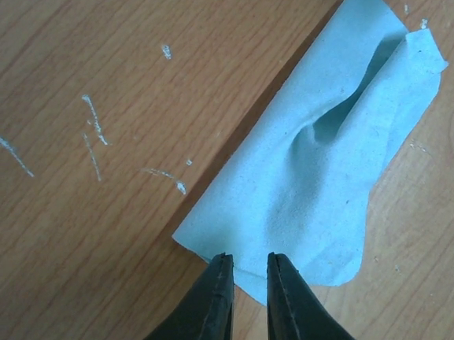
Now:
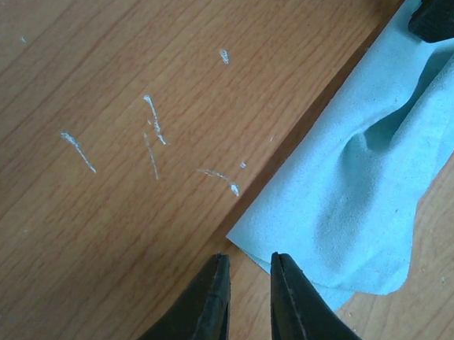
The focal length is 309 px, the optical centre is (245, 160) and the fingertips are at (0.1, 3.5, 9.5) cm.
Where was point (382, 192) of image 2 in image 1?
[329, 184]
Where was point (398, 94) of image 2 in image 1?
[344, 84]
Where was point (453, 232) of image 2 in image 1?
[406, 220]
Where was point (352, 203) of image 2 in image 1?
[300, 196]
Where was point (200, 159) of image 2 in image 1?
[144, 158]
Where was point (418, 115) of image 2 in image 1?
[364, 104]
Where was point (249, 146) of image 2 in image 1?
[194, 143]
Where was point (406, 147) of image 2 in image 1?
[353, 138]
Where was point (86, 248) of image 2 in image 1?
[25, 255]
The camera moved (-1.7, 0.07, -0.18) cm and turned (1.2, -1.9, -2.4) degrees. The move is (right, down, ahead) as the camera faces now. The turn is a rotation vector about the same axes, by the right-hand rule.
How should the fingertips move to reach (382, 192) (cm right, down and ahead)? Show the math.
Same point in image 1: (329, 184)
Lens distortion: small
Without the rotation = (329, 184) rotated by (-1.2, 1.9, 2.4) degrees = (339, 195)
Disparity in x = 339 - 382 = -43 px
Pixels from centre = 339 - 245 = 94 px
Depth = (focal length * move right - pixels from centre * move ahead) / disparity = (309 * (-1.7) - 94 * (-0.18)) / (-43) = (-525.3 - (-16.92)) / (-43) = -508.38 / (-43) = 11.8 cm
Right of the camera = (x - centre x) * depth / focal length = (382 - 245) * 11.8 / 309 = 5.2 cm
Down from the camera = (y - centre y) * depth / focal length = (192 - 160) * 11.8 / 309 = 1.2 cm
From the fingertips = (right, down, depth) - fingertips = (5.2, 1.2, 11.8) - (0.1, 3.5, 9.5) = (5.1, -2.3, 2.3) cm
Between the fingers? no
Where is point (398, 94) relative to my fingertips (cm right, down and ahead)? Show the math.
Same point in image 1: (344, 84)
Lens distortion: small
Without the rotation = (344, 84) rotated by (-1.2, 1.9, 2.4) degrees = (358, 94)
Disparity in x = 358 - 398 = -40 px
Pixels from centre = 358 - 245 = 113 px
Depth = (focal length * move right - pixels from centre * move ahead) / disparity = (309 * (-1.7) - 113 * (-0.18)) / (-40) = (-525.3 - (-20.34)) / (-40) = -504.96 / (-40) = 12.6 cm
Right of the camera = (x - centre x) * depth / focal length = (398 - 245) * 12.6 / 309 = 6.2 cm
Down from the camera = (y - centre y) * depth / focal length = (94 - 160) * 12.6 / 309 = -2.7 cm
From the fingertips = (right, down, depth) - fingertips = (6.2, -2.7, 12.6) - (0.1, 3.5, 9.5) = (6.1, -6.2, 3.1) cm
Between the fingers? no
